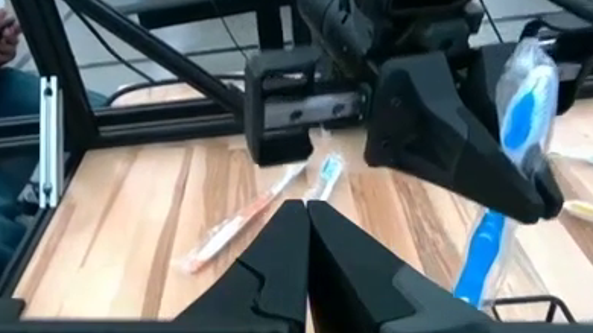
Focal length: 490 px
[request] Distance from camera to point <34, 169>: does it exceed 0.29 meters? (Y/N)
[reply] Y
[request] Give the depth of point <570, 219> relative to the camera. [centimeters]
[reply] It's roughly 46.0 centimeters from the lens.
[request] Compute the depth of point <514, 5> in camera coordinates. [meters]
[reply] 3.304 meters or so.
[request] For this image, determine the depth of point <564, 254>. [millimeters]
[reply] It's about 429 millimeters away.
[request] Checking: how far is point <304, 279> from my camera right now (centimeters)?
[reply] I'd say 7.2 centimeters.
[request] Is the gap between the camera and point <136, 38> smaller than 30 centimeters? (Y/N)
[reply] N
